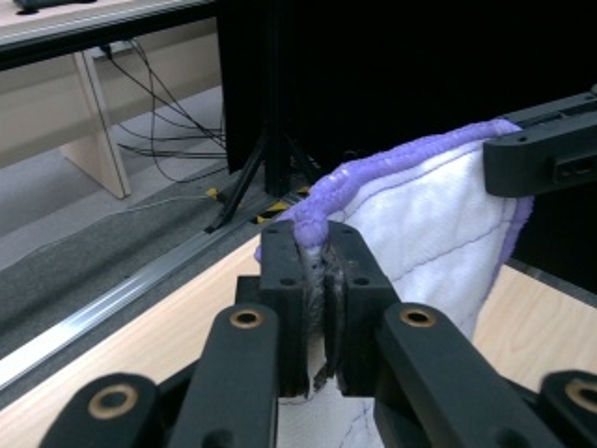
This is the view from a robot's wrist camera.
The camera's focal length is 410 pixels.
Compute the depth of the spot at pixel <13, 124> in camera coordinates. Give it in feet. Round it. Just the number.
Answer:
4
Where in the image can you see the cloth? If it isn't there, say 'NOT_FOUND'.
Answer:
<430, 232>
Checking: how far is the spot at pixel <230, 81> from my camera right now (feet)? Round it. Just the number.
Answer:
4
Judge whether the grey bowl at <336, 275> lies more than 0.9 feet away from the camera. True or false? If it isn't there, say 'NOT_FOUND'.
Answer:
NOT_FOUND
